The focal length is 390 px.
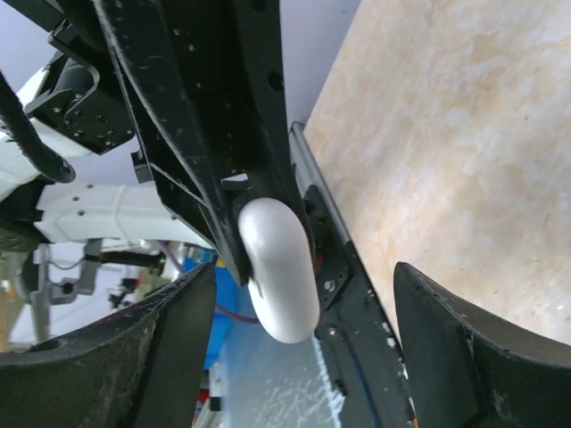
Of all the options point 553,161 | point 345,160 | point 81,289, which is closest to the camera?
point 553,161

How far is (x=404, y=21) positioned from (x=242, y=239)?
41.7cm

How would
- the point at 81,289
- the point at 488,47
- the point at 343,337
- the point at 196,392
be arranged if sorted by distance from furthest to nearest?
1. the point at 81,289
2. the point at 343,337
3. the point at 488,47
4. the point at 196,392

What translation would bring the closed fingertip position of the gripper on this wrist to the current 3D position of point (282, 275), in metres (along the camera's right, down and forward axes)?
(-0.009, 0.002, 0.001)

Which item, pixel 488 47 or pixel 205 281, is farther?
pixel 488 47

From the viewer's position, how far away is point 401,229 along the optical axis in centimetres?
38.0

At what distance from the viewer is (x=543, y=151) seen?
0.825ft

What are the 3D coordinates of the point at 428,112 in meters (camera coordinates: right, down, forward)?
(0.144, -0.102, 0.378)

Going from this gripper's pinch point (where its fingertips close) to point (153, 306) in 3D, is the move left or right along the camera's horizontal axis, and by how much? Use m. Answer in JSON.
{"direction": "left", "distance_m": 0.041}

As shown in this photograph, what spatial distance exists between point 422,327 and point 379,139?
1.231 ft

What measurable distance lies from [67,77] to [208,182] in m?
0.187

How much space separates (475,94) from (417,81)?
0.096 metres

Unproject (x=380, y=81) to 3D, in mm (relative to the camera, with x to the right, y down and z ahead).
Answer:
(120, -167, 480)

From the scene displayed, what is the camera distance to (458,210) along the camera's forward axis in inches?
12.34

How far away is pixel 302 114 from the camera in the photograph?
2.468 feet

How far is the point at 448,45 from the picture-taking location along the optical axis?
1.214 ft

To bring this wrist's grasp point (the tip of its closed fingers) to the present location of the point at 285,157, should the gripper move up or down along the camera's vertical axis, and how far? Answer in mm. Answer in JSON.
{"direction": "up", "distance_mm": 46}

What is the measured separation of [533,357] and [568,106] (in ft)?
0.822

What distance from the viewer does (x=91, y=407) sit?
0.064m

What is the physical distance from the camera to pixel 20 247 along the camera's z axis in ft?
1.492

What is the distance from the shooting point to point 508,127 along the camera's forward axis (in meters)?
0.283

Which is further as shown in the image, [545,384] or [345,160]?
[345,160]

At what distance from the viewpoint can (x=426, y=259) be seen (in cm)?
33.6

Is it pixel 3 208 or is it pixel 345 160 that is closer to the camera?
pixel 3 208

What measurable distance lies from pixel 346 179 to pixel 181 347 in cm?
42.7

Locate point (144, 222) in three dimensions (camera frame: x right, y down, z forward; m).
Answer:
(-0.158, 0.010, 0.448)

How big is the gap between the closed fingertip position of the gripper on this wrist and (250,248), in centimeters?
2.3
